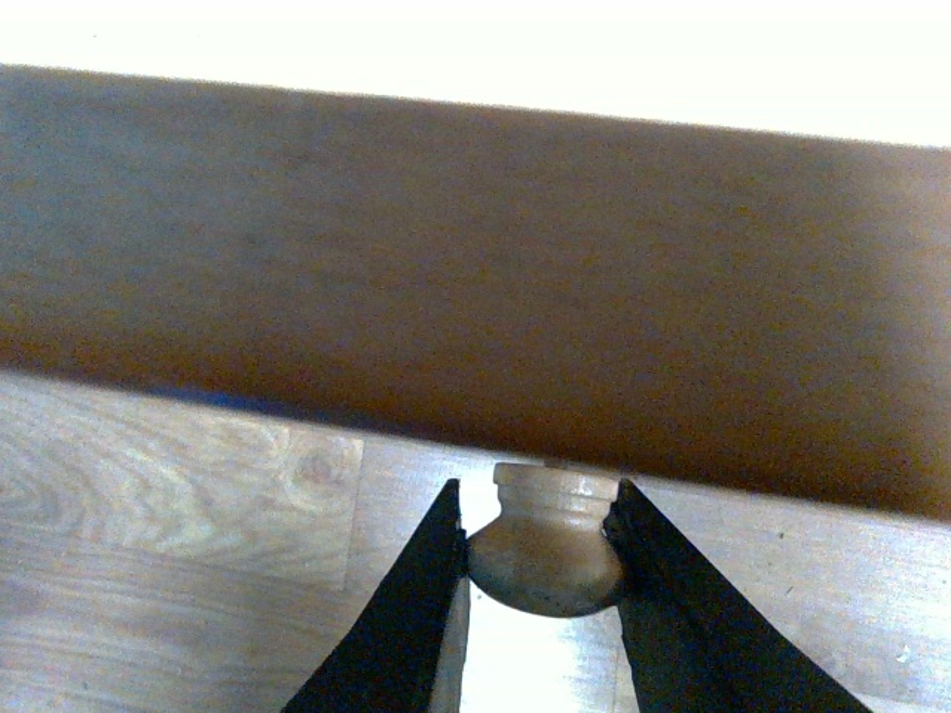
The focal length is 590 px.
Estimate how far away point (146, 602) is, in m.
0.42
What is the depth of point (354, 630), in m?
0.07
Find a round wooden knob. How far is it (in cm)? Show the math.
Location: (543, 557)
Edges: (539, 614), (557, 468)
Size in the image = √((557 − 539)² + (614 − 468)²) = 147 px
Physical size ≈ 2.0 cm
Depth = focal length × physical size ÷ size in the image = 590 × 2.0 ÷ 147 = 8.0 cm
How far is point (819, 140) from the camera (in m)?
0.10
